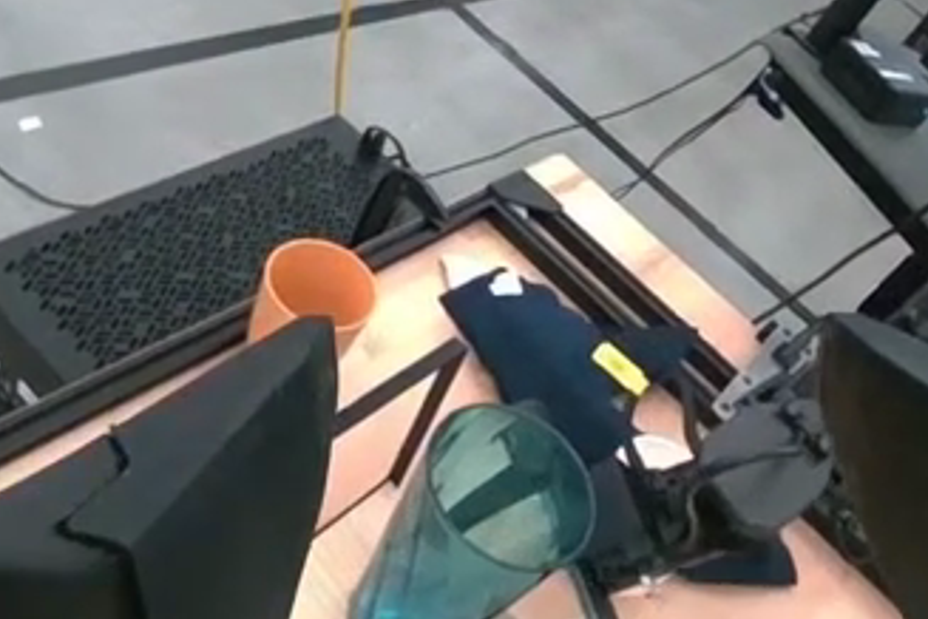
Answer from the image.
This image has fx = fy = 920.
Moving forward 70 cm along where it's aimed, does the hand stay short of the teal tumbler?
no
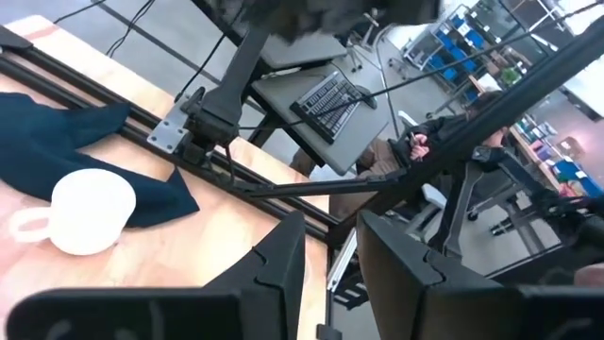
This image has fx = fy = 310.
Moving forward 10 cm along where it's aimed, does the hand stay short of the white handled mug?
yes
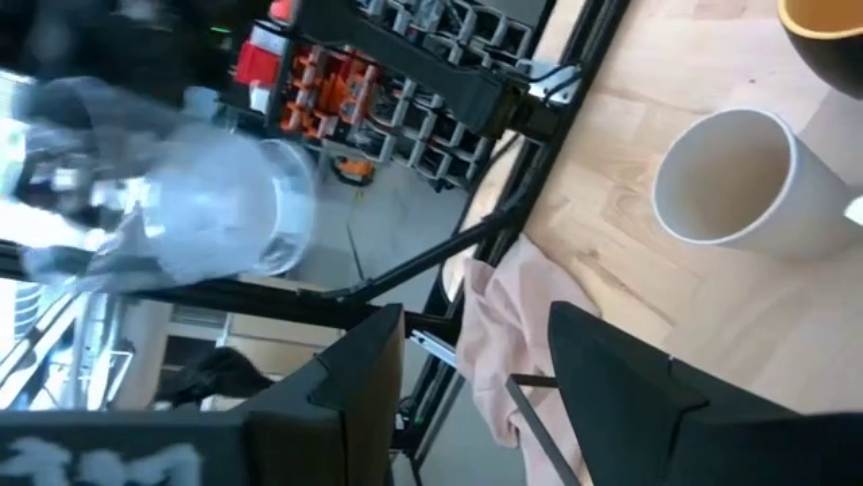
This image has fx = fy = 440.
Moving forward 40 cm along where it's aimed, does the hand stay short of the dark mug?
no
